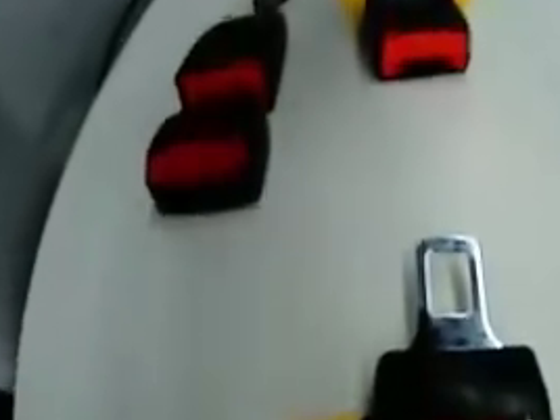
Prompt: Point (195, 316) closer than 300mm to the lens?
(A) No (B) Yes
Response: (B) Yes

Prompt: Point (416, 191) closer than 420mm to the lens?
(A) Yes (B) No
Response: (A) Yes

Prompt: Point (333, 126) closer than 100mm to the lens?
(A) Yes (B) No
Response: (B) No

